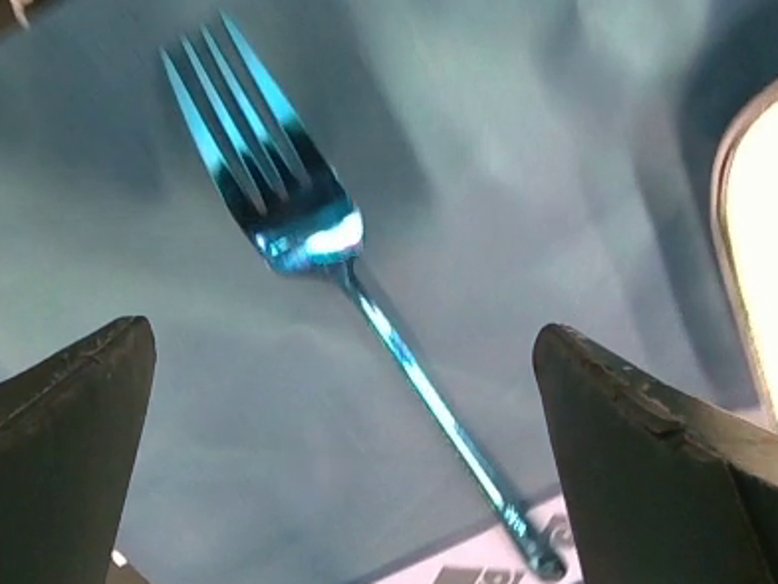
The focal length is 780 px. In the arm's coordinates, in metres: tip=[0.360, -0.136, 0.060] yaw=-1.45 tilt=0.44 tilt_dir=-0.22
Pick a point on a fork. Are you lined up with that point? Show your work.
Fork: pixel (282, 195)
Where the gripper would land: (326, 276)
Error right in the picture ≈ -0.010 m
Error up in the picture ≈ 0.020 m
Picture right, in the arm's axes = (cos(yaw), sin(yaw)) = (cos(-1.45), sin(-1.45)) = (0.121, -0.993)
Picture up, in the arm's axes = (-sin(yaw), cos(yaw)) = (0.993, 0.121)
Move = error right × picture right + error up × picture up = -0.010 × (0.121, -0.993) + 0.020 × (0.993, 0.121) = (0.019, 0.012) m
New position = tip + move = (0.360, -0.136) + (0.019, 0.012) = (0.379, -0.124) m
Length of the move = √(0.019² + 0.012²) = 0.022 m
Lined up (within 0.02 m)? 0.022 ≥ 0.02, so no
